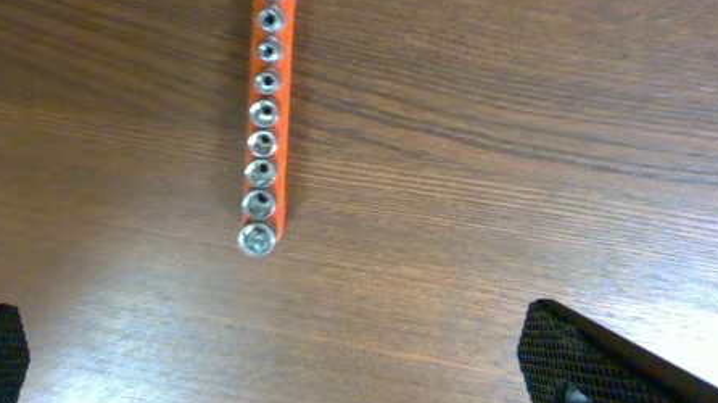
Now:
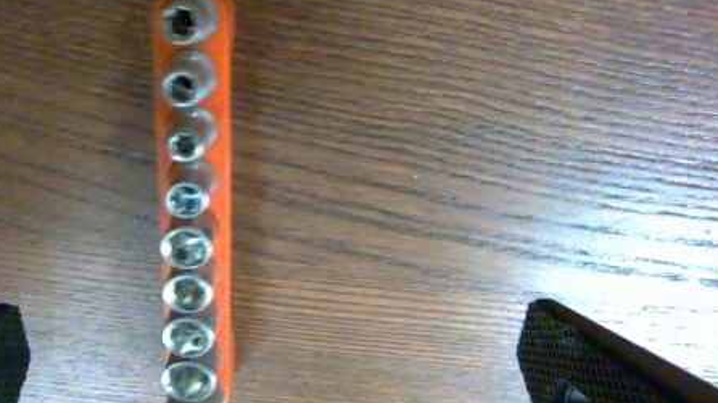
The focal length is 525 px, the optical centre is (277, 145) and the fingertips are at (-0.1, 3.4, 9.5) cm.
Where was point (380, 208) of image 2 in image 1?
[379, 109]
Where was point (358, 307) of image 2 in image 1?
[364, 177]
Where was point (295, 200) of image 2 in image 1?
[327, 103]
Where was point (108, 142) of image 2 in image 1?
[217, 63]
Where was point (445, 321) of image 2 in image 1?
[419, 190]
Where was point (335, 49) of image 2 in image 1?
[352, 9]
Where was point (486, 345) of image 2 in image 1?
[448, 209]
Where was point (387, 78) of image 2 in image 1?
[380, 26]
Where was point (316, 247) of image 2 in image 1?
[339, 134]
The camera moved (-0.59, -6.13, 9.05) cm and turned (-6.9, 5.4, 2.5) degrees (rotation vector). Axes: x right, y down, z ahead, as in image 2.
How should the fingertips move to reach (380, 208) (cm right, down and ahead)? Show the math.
In image 1: (379, 109)
Lens distortion: small
Corrected for the turn = (379, 109) rotated by (6.9, -5.4, -2.5) degrees = (327, 42)
Parallax in y = 42 - 208 = -166 px
Pixels from centre = 42 - 145 = -103 px
Depth = (focal length × move down - pixels from centre × move ahead) / parallax = (525 × (-6.13) - (-103) × 9.05) / (-166) = (-3218.25 - (-932.15)) / (-166) = -2286.1 / (-166) = 13.8 cm
Right of the camera = (x - centre x) × depth / focal length = (380 - 277) × 13.8 / 525 = 2.7 cm
Down from the camera = (y - centre y) × depth / focal length = (208 - 145) × 13.8 / 525 = 1.7 cm
Offset = (right, down, depth) - fingertips = (2.7, 1.7, 13.8) - (-0.1, 3.4, 9.5) = (2.8, -1.7, 4.3) cm
Between the fingers? no
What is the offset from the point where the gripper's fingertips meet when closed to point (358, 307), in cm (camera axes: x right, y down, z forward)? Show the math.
In image 1: (364, 177)
Lens distortion: small
Corrected for the turn = (364, 177) rotated by (6.9, -5.4, -2.5) degrees = (314, 111)
Parallax in y = 111 - 307 = -196 px
Pixels from centre = 111 - 145 = -34 px
Depth = (focal length × move down - pixels from centre × move ahead) / parallax = (525 × (-6.13) - (-34) × 9.05) / (-196) = (-3218.25 - (-307.7)) / (-196) = -2910.55 / (-196) = 14.8 cm
Right of the camera = (x - centre x) × depth / focal length = (358 - 277) × 14.8 / 525 = 2.3 cm
Down from the camera = (y - centre y) × depth / focal length = (307 - 145) × 14.8 / 525 = 4.6 cm
Offset = (right, down, depth) - fingertips = (2.3, 4.6, 14.8) - (-0.1, 3.4, 9.5) = (2.4, 1.2, 5.3) cm
Between the fingers? no
